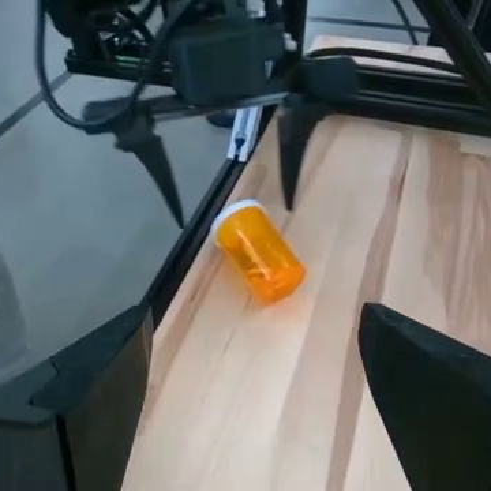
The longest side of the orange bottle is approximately 3 in.
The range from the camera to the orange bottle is 12 in.
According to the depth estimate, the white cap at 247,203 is 13 in from the camera.
